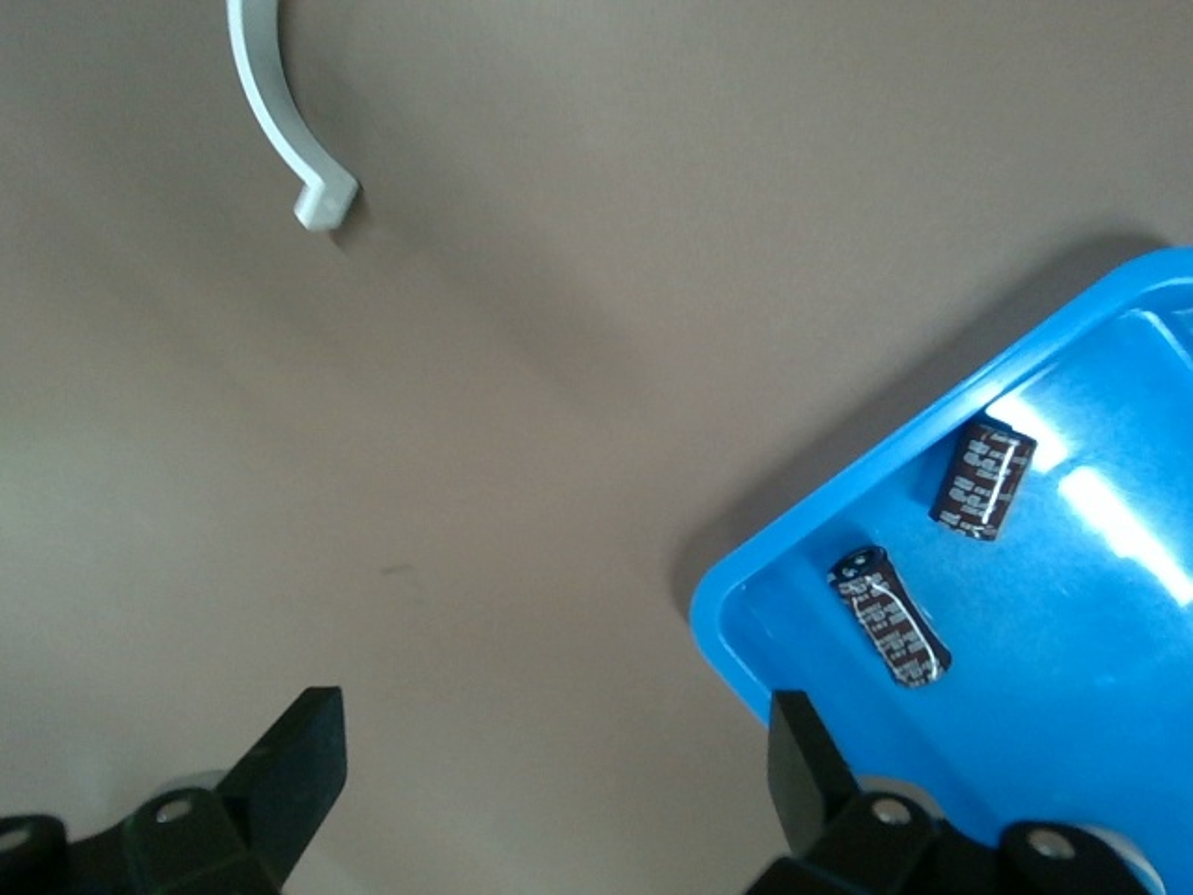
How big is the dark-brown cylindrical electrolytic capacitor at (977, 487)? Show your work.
True span ≈ 4.7 cm
Endpoints: (958, 532), (1004, 428)
Span in the image = √((1004 − 958)² + (532 − 428)²) = 114 px
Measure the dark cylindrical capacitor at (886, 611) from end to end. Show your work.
True span ≈ 6.6 cm
Endpoints: (848, 554), (933, 679)
Span in the image = √((933 − 848)² + (679 − 554)²) = 151 px
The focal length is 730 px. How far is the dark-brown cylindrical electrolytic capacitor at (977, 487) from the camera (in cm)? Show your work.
Distance = focal length × true span / span in the image = 730 × 4.7 / 114 = 30.1 cm
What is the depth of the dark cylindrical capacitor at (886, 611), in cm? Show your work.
Distance = focal length × true span / span in the image = 730 × 6.6 / 151 = 31.9 cm
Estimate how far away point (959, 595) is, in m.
0.34
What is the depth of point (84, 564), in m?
0.43
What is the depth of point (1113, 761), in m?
0.35
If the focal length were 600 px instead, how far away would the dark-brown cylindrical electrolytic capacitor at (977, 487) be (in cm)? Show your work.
Distance = focal length × true span / span in the image = 600 × 4.7 / 114 = 24.7 cm
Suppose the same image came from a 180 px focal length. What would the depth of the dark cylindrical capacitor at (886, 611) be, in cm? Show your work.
Distance = focal length × true span / span in the image = 180 × 6.6 / 151 = 7.9 cm
